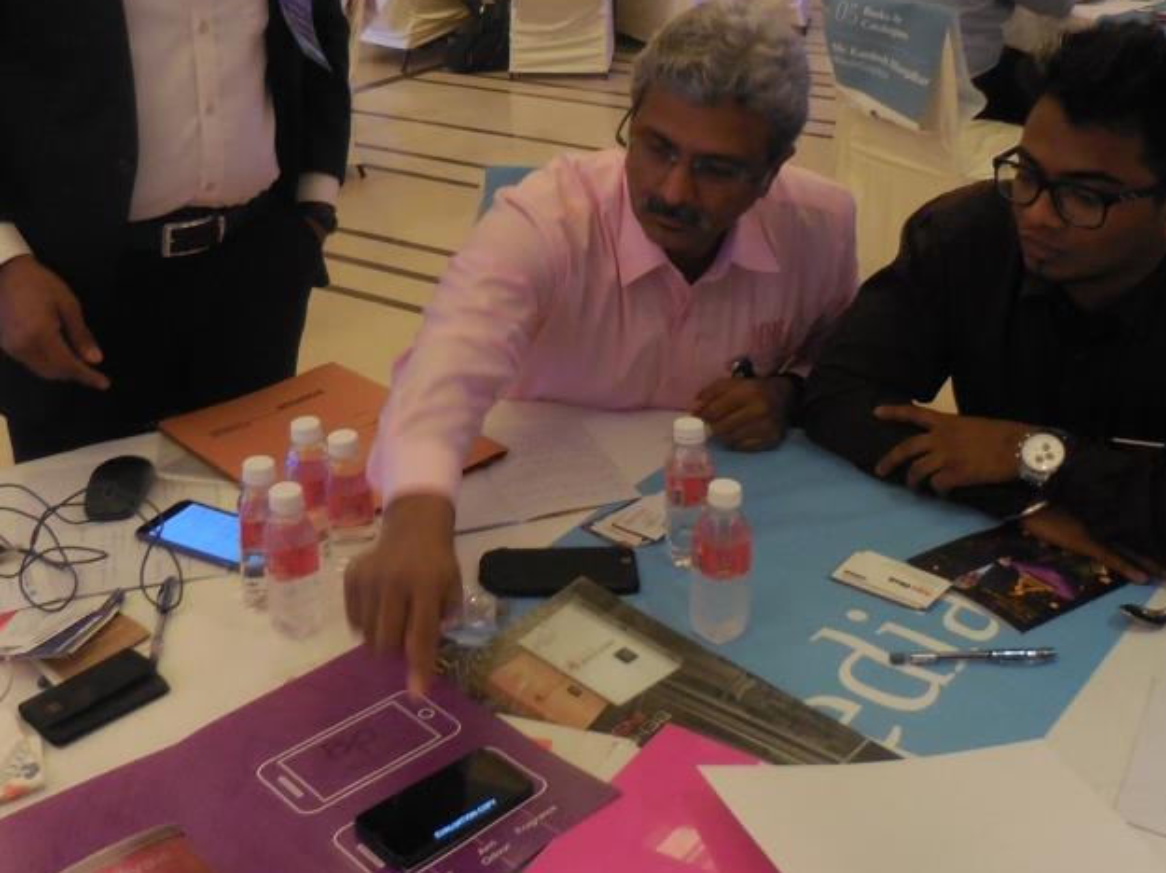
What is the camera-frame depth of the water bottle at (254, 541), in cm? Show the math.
Edges: (260, 454), (245, 604)
Real span across the view ≈ 14.3 cm
Span in the image = √((260 − 245)² + (604 − 454)²) = 151 px
Focal length ≈ 1380 px
Depth = focal length × real span ÷ span in the image = 1380 × 14.3 ÷ 151 = 130.7 cm
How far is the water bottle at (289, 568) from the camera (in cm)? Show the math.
Edges: (292, 481), (292, 636)
Real span across the view ≈ 13.7 cm
Span in the image = 636 − 481 = 155 px
Depth = focal length × real span ÷ span in the image = 1380 × 13.7 ÷ 155 = 122.0 cm
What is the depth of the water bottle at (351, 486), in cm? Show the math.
Edges: (346, 427), (353, 545)
Real span across the view ≈ 11.2 cm
Span in the image = √((353 − 346)² + (545 − 427)²) = 118 px
Depth = focal length × real span ÷ span in the image = 1380 × 11.2 ÷ 118 = 131.0 cm
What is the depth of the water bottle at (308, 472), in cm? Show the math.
Edges: (316, 417), (316, 525)
Real span across the view ≈ 10.9 cm
Span in the image = 525 − 417 = 108 px
Depth = focal length × real span ÷ span in the image = 1380 × 10.9 ÷ 108 = 139.3 cm
